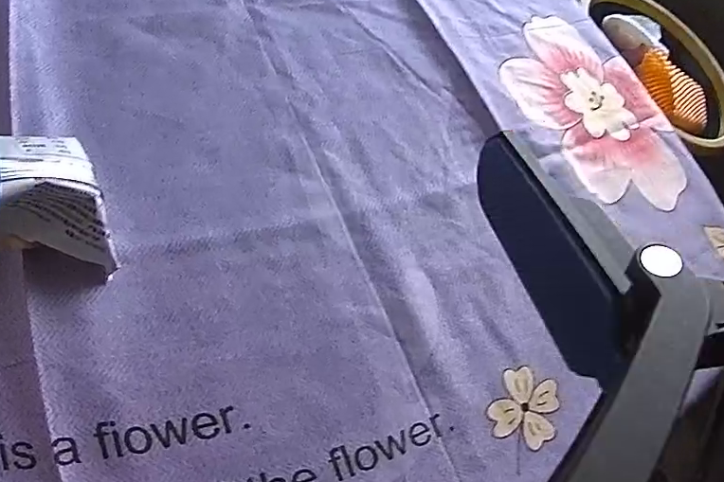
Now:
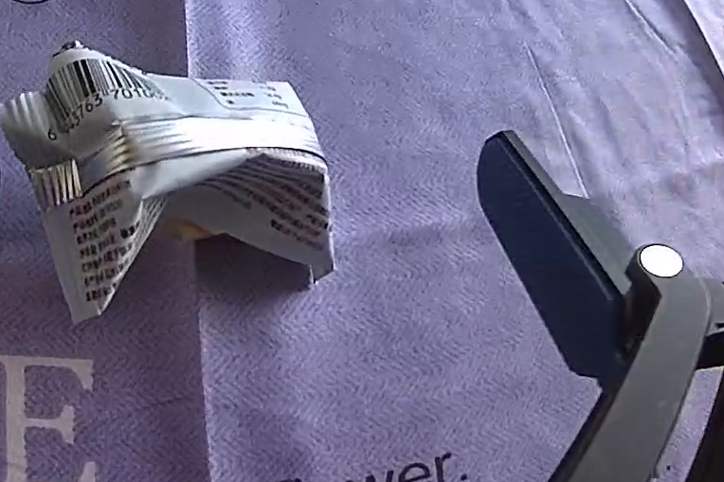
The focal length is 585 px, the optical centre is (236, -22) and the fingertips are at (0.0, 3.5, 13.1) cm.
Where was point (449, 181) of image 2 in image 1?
[214, 206]
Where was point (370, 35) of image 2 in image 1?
[151, 102]
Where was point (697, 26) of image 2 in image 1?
[464, 69]
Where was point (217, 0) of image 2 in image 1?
[34, 81]
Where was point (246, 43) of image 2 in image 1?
[56, 112]
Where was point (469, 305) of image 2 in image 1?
[235, 296]
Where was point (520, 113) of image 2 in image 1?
[278, 153]
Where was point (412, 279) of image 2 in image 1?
[186, 278]
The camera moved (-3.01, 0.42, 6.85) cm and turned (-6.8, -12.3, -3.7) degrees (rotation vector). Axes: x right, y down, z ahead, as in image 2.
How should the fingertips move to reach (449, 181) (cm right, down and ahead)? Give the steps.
Match in image 1: (214, 206)
Lens distortion: too large to triangulate
Depth by eye ≈ 16.3 cm
Right of the camera ≈ 6.5 cm
Down from the camera ≈ 6.2 cm
Offset = (right, down, depth) - fingertips = (6.5, 6.2, 16.3) - (0.0, 3.5, 13.1) = (6.5, 2.7, 3.2) cm
Would the fingertips close on that exact spot? no
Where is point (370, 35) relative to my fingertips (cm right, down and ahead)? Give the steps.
Match in image 1: (151, 102)
Lens distortion: small
Corrected for the turn = (151, 102) rotated by (6.8, 12.3, 3.7) degrees = (272, 28)
Parallax in x = 272 - 370 = -98 px
Pixels from centre = 272 - 236 = 36 px
Depth = (focal length * move right - pixels from centre * move ahead) / parallax = (585 * (-3.01) - 36 * 6.85) / (-98) = (-1760.85 - 246.6) / (-98) = -2007.45 / (-98) = 20.5 cm
Right of the camera = (x - centre x) * depth / focal length = (370 - 236) * 20.5 / 585 = 4.7 cm
Down from the camera = (y - centre y) * depth / focal length = (35 - (-22)) * 20.5 / 585 = 2.0 cm
Offset = (right, down, depth) - fingertips = (4.7, 2.0, 20.5) - (0.0, 3.5, 13.1) = (4.7, -1.5, 7.4) cm
Would the fingertips close on that exact spot? no
